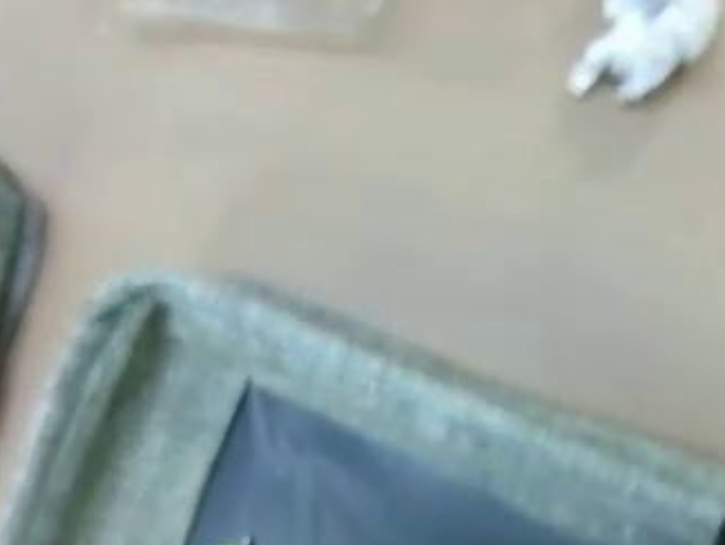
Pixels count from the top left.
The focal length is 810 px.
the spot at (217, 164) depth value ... 33 centimeters
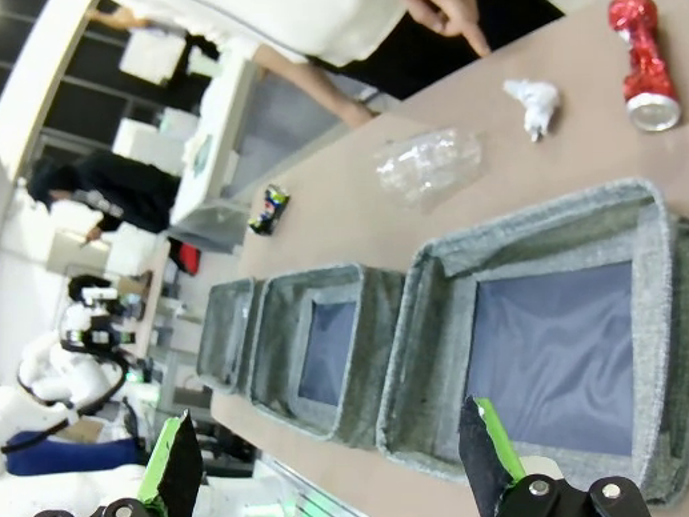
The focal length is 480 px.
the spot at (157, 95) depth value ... 428 centimeters
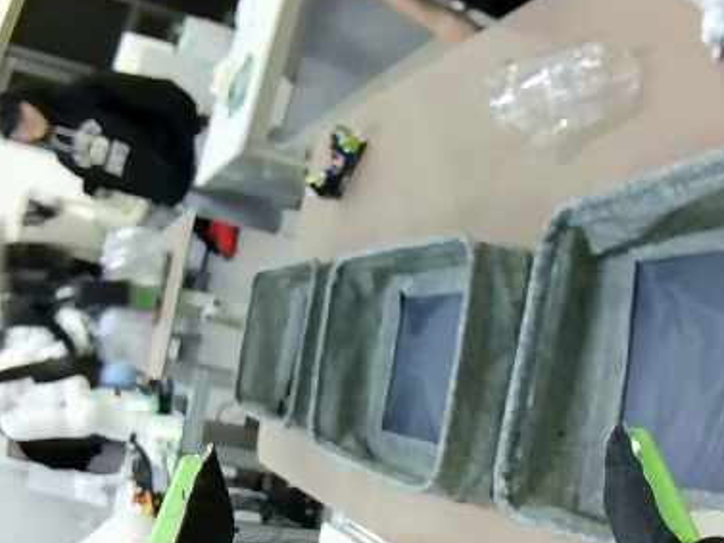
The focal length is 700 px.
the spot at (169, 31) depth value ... 441 centimeters
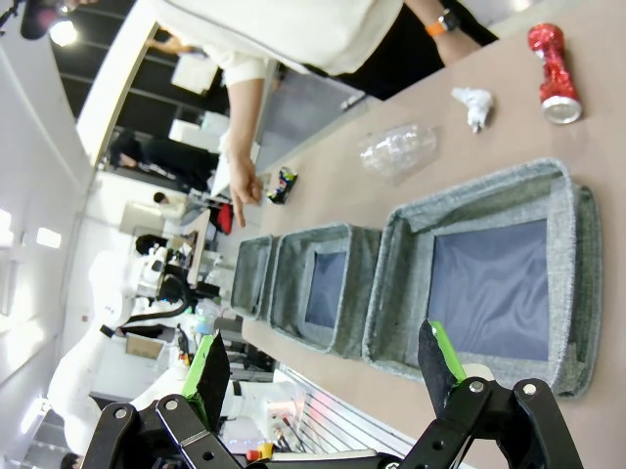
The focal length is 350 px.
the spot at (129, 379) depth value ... 353 centimeters
